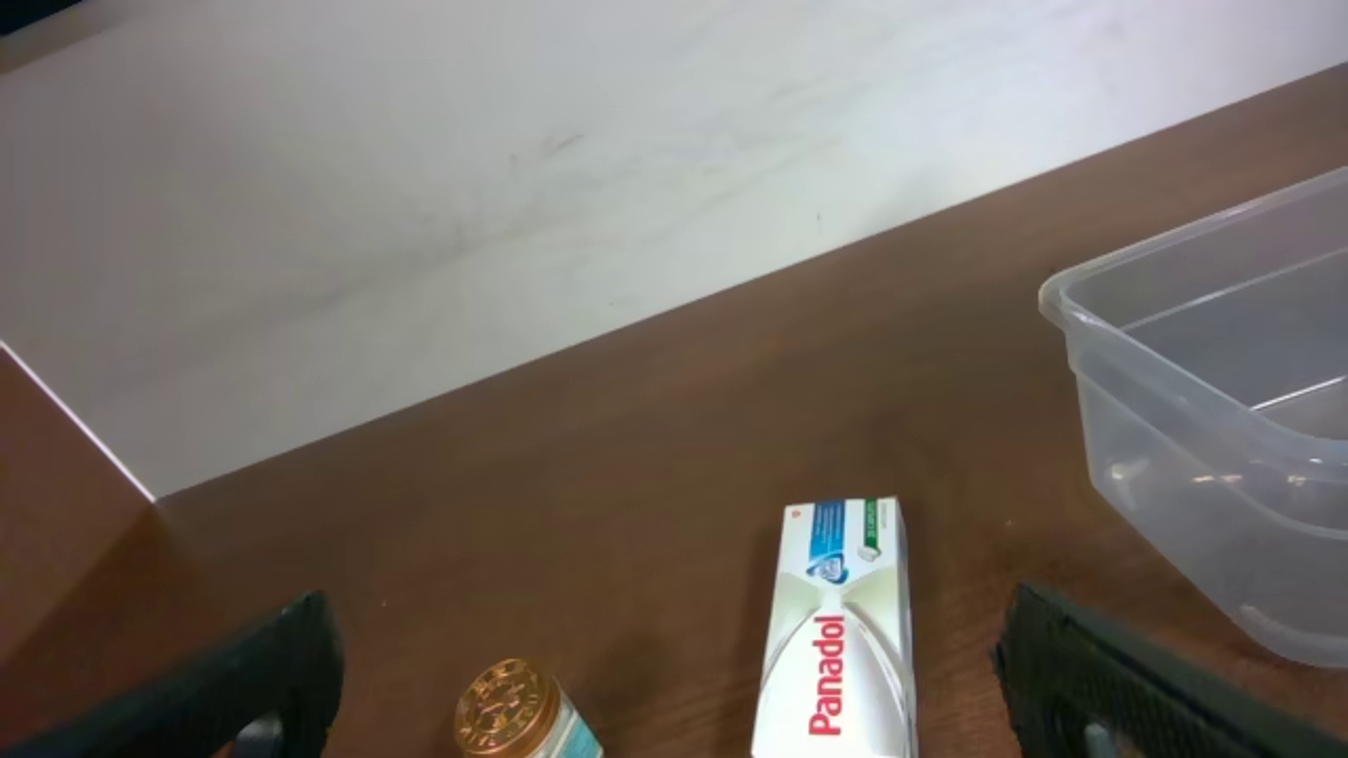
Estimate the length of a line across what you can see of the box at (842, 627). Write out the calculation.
Physical size: about 5.2 cm
Edge pixels: (769, 627), (908, 627)
Size in pixels = 908 - 769 = 139 px
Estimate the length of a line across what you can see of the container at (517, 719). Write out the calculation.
Physical size: about 4.3 cm
Edge pixels: (458, 708), (573, 708)
Size in pixels = 573 - 458 = 115 px
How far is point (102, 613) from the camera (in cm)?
51.7
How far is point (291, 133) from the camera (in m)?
0.540
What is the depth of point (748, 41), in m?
0.539
